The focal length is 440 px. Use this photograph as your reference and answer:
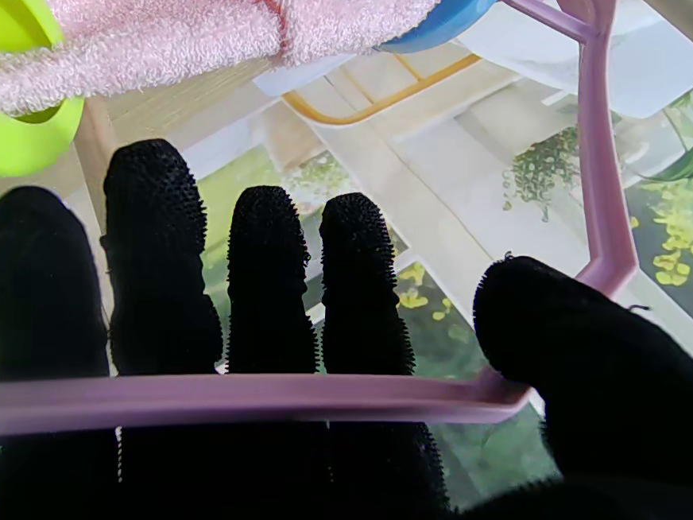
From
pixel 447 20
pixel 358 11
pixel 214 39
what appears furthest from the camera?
pixel 447 20

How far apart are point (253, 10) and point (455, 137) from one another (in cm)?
27.0

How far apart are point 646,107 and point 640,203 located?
0.328 ft

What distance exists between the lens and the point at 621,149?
38.8 cm

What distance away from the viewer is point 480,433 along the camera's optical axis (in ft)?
1.010

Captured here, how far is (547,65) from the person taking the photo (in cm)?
42.7

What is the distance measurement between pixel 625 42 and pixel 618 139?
114 millimetres

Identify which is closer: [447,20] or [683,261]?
[447,20]

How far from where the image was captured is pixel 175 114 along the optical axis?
1.222ft

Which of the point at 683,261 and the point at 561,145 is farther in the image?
the point at 561,145

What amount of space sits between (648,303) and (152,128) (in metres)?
0.416

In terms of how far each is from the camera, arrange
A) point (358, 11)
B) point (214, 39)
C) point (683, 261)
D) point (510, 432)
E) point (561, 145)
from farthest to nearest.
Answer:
point (561, 145) > point (683, 261) > point (510, 432) > point (358, 11) > point (214, 39)

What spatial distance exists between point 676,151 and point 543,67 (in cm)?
13.0

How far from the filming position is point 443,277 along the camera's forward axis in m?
0.353

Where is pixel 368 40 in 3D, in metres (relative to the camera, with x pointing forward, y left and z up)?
(0.205, -0.009, 0.102)

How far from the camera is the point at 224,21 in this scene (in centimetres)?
16.0

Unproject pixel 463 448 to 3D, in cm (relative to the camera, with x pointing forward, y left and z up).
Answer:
(30.6, -7.8, -12.9)

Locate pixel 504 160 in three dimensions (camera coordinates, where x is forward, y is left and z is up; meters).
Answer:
(0.389, -0.132, 0.085)

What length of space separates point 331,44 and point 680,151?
0.341m

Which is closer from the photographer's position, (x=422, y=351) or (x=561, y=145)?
(x=422, y=351)

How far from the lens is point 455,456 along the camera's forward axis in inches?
11.98

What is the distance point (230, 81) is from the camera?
38.2 cm

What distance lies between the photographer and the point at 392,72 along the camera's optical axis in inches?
17.28
